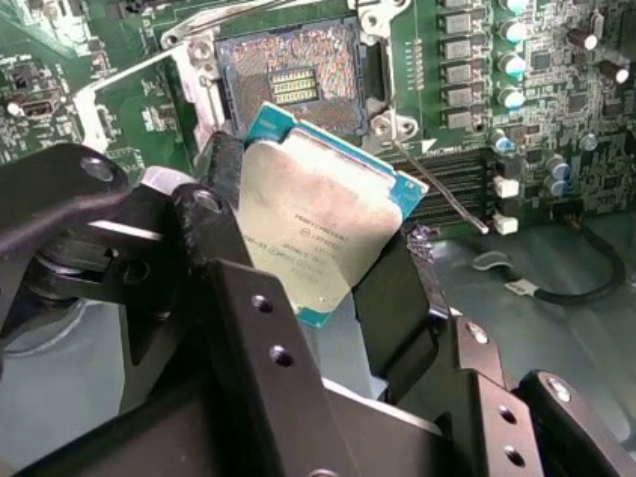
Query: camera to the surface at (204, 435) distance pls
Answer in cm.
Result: 6.9 cm
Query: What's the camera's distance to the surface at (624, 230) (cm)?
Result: 29.3 cm
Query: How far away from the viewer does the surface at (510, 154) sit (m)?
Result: 0.278 m
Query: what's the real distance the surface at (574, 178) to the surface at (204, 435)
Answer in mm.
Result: 267 mm
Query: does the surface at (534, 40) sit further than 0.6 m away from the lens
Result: nope
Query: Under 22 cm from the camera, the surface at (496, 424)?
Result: yep
